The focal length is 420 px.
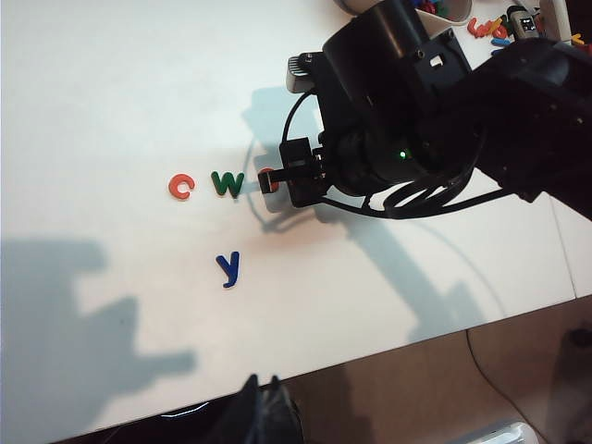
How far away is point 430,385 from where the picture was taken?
135.5 centimetres

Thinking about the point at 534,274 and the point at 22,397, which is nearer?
the point at 22,397

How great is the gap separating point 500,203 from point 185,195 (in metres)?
0.41

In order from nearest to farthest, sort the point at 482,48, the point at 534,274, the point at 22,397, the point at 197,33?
the point at 22,397 → the point at 197,33 → the point at 534,274 → the point at 482,48

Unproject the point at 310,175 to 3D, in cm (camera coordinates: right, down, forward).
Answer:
(0.6, -4.1, 35.9)

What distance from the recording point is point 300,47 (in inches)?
19.31

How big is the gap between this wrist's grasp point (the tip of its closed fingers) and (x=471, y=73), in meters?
0.19

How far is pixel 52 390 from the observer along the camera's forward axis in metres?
0.34

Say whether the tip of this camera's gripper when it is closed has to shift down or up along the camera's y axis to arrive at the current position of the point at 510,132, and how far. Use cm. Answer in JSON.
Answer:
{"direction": "up", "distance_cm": 8.2}

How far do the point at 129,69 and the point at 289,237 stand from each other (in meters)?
0.23

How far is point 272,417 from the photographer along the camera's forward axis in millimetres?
86

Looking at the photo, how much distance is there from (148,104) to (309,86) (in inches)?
6.44

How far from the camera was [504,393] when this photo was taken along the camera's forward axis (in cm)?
145.4

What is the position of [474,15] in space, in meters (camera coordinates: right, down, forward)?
(0.247, -0.303, 0.614)

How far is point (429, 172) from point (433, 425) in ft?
4.28

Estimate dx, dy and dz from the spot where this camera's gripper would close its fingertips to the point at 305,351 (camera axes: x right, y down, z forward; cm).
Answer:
(1.1, 9.1, 32.4)

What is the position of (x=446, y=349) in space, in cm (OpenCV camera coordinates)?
(47.4, 41.9, 140.3)

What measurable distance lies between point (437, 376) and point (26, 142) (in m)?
1.34

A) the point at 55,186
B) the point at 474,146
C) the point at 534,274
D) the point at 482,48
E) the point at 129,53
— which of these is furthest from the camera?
the point at 482,48

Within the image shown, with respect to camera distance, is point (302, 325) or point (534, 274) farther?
point (534, 274)

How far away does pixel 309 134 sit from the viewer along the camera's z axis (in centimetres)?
47.2

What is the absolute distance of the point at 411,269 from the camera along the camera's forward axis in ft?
1.60

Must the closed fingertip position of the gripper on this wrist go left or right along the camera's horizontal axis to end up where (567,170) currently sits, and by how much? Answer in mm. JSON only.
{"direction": "right", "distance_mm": 131}

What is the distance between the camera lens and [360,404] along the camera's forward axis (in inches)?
49.49

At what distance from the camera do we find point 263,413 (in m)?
0.09

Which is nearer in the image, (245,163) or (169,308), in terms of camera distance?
(169,308)

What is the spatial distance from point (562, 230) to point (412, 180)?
0.42m
